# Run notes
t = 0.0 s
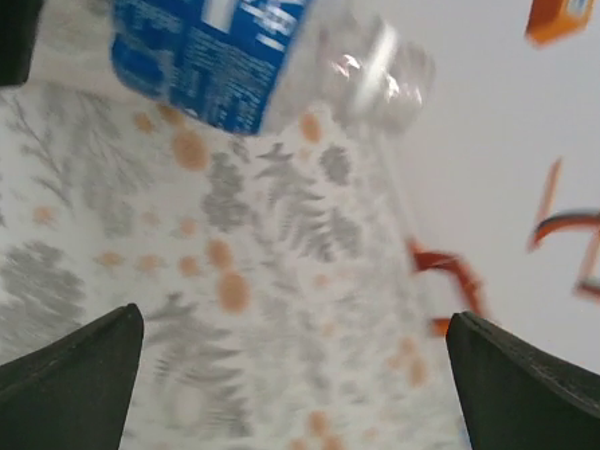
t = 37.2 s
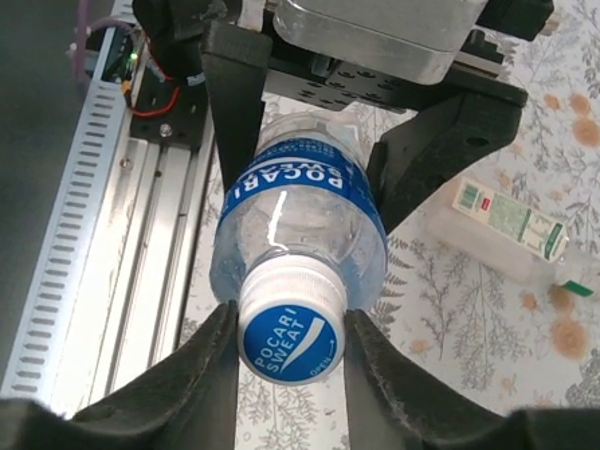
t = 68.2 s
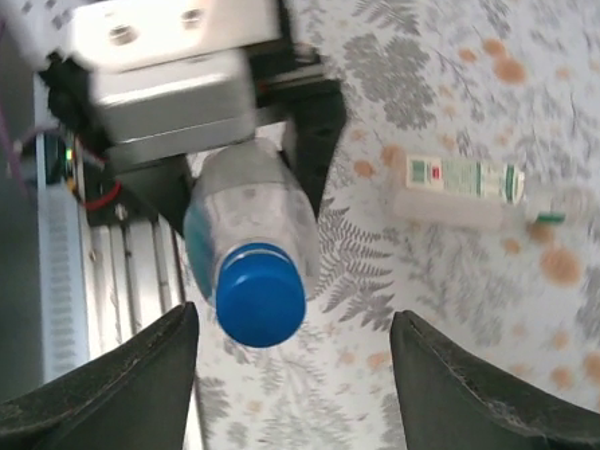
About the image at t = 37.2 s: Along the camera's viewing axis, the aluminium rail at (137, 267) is 18.8 in out.
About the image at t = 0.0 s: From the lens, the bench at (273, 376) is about 21.1 in away.
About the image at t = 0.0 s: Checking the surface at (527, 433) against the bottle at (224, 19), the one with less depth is the surface at (527, 433).
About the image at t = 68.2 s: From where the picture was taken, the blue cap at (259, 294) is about 6.8 in away.
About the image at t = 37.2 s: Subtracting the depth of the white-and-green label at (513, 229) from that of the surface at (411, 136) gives -11.0 in.
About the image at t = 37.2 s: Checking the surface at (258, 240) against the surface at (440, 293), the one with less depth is the surface at (258, 240).
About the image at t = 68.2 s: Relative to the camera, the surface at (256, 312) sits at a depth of 6.9 in.
